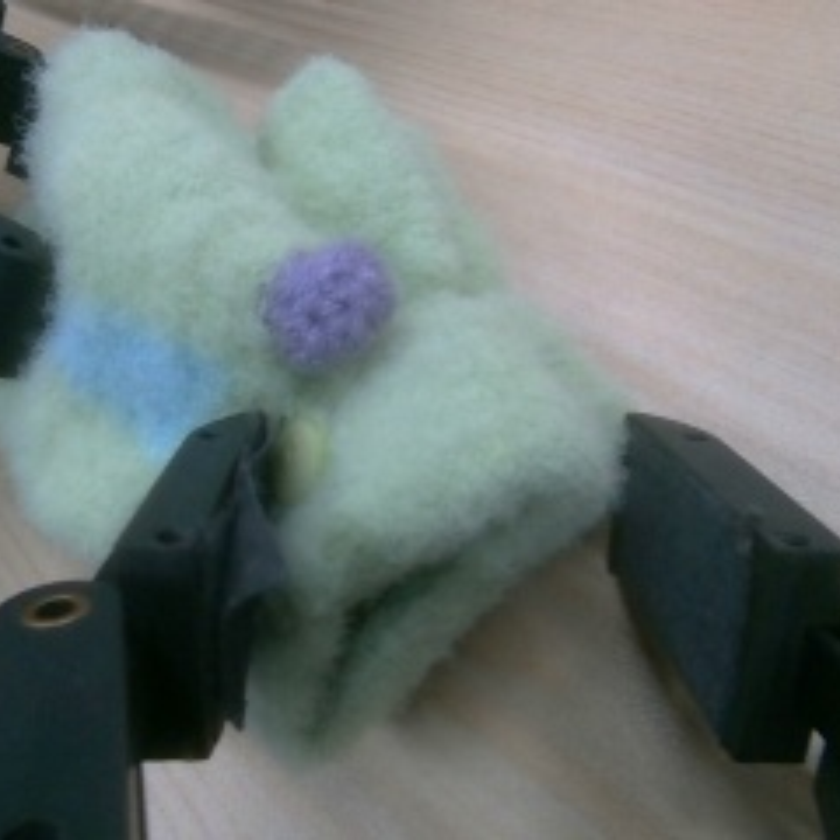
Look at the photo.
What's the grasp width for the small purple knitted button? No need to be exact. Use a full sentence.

The width of the small purple knitted button is 15 mm.

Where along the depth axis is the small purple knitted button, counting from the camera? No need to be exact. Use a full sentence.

The camera sees the small purple knitted button at a depth of 87 mm.

